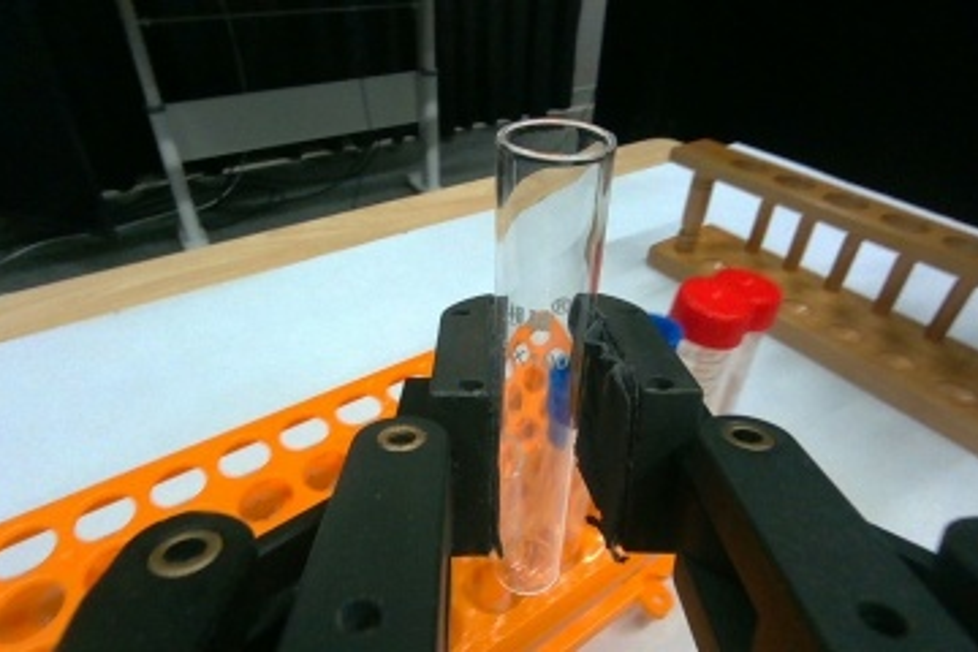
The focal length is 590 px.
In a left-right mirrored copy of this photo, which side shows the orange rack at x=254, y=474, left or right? Right
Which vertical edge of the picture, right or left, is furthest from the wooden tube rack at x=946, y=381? Left
